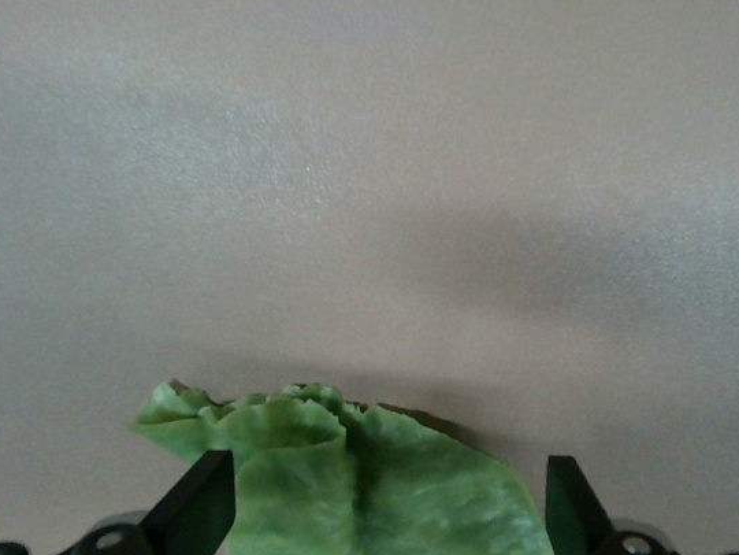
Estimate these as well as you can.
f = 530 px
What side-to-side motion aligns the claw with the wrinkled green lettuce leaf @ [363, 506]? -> 1.0 cm to the left
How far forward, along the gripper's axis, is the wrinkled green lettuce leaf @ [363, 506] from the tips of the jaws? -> 1.3 cm
